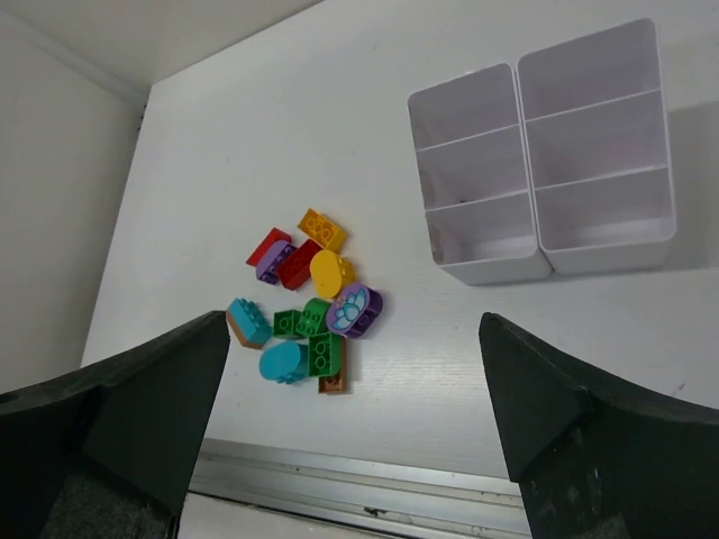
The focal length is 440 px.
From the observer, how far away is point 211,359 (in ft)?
0.446

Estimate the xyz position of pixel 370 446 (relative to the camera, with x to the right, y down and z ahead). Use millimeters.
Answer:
(1, 188, 459)

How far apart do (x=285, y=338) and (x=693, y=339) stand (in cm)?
41.7

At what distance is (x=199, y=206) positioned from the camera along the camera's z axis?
2.398 feet

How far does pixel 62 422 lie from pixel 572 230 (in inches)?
16.74

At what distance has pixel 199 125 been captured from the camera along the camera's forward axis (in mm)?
806

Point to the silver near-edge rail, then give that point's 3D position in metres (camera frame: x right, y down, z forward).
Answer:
(371,483), at (0.002, 0.224, 0.452)

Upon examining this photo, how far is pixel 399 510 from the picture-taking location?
1.411 ft

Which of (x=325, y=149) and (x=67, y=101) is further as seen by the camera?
(x=67, y=101)

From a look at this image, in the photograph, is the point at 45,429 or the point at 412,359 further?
the point at 412,359

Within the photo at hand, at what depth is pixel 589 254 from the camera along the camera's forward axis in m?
0.351

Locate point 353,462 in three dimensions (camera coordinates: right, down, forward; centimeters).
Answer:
(-1.7, 20.8, 46.7)

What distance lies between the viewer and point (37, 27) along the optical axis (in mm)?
825

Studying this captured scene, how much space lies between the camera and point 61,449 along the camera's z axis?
7.1cm

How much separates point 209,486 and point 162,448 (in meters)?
0.538

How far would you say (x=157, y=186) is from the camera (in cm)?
81.5

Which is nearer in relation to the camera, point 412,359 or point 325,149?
point 412,359

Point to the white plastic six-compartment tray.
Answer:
[494, 267]

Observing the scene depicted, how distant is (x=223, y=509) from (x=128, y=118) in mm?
845
